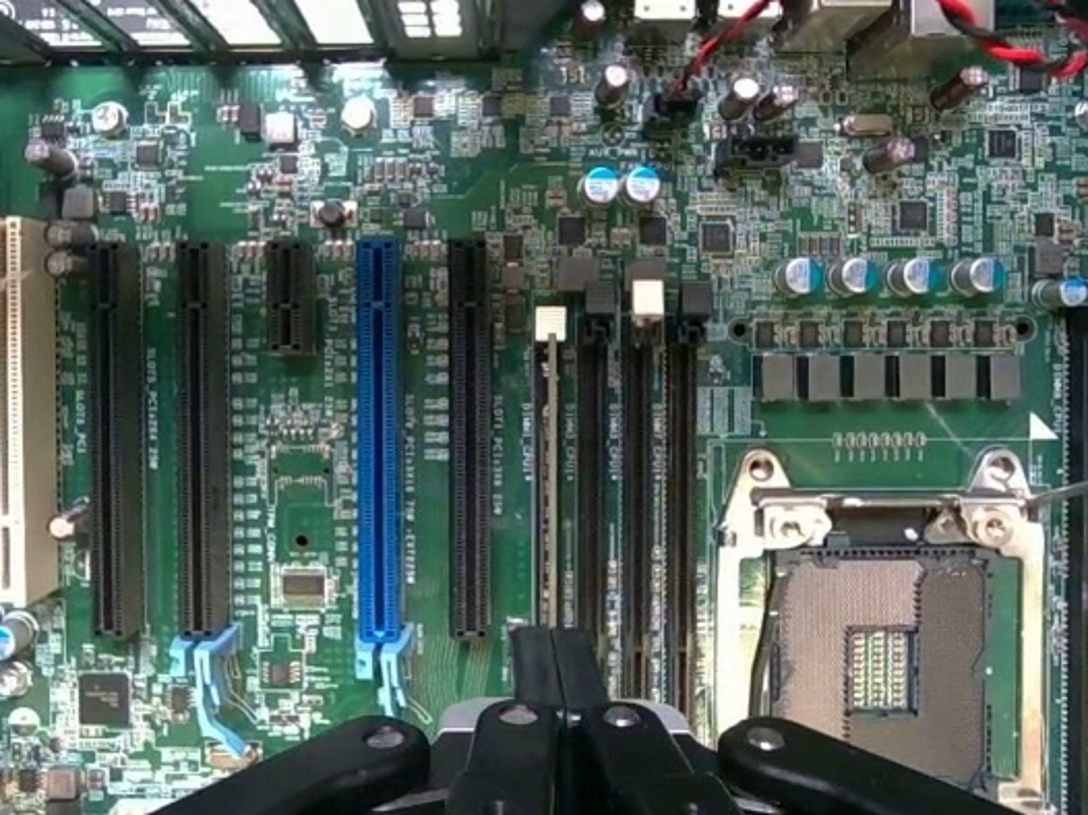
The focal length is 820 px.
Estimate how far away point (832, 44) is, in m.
0.182
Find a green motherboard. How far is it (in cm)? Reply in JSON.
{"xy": [487, 406], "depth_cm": 18.6}
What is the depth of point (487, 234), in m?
0.190
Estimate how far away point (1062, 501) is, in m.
0.189
